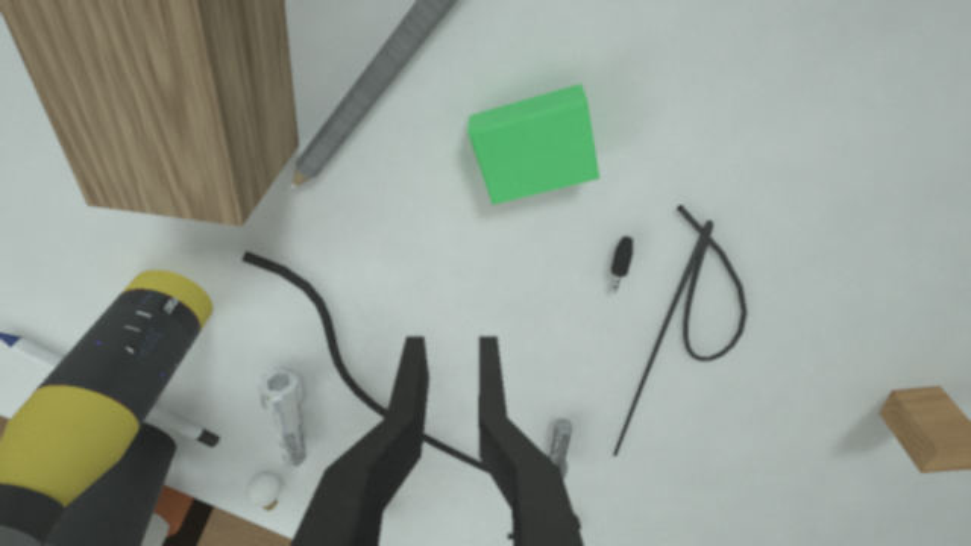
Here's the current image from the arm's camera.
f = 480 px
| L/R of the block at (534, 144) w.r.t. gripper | right |
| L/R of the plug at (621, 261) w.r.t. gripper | right |
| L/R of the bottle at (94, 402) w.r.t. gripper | left |
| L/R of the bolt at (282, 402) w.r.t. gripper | left |
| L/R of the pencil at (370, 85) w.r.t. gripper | left |
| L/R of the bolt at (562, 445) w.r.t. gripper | right |
